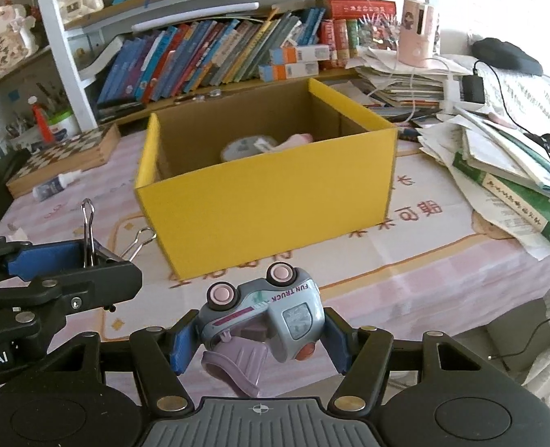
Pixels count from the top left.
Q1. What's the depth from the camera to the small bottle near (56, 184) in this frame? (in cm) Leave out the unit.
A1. 48.7

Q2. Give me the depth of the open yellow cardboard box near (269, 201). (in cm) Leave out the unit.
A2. 26.8

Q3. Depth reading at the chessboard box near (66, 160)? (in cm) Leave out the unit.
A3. 52.3

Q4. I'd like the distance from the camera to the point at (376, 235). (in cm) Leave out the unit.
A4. 32.1

